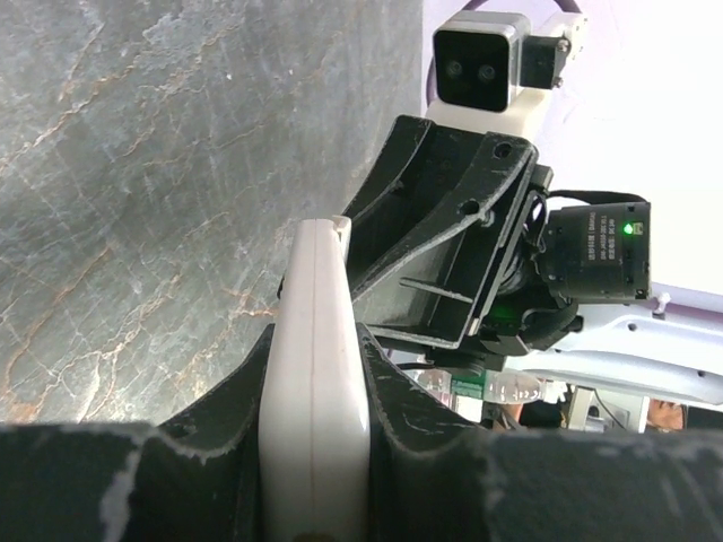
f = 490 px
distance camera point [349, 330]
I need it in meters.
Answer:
0.09 m
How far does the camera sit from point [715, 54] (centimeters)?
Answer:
59 cm
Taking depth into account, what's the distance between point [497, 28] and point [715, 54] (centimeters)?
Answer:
51 cm
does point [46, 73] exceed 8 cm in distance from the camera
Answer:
yes
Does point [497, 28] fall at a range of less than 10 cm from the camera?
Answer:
no
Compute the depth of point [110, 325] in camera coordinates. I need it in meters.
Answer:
0.19 m
